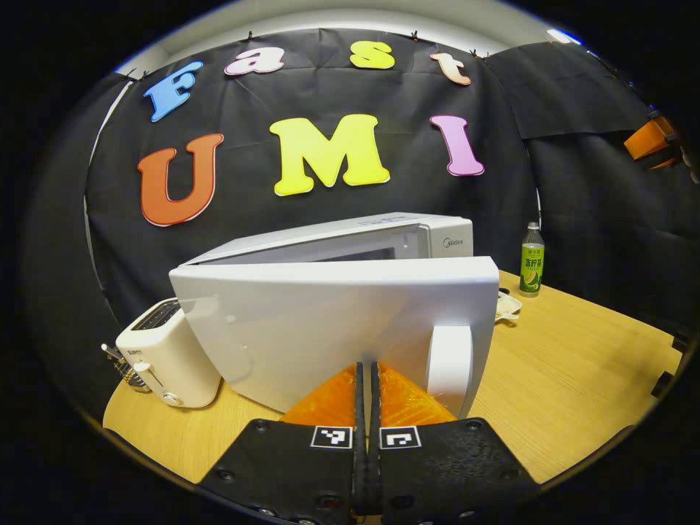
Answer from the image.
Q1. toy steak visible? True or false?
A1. false

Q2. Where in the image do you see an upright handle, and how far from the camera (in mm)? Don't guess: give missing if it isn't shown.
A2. (450, 364), 101 millimetres

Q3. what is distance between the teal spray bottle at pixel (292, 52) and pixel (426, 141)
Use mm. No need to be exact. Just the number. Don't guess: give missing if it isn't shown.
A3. missing

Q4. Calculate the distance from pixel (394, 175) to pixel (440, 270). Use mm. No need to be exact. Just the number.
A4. 681

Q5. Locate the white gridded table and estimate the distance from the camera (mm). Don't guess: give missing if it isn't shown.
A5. missing

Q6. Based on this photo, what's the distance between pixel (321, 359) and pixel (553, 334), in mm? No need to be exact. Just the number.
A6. 453

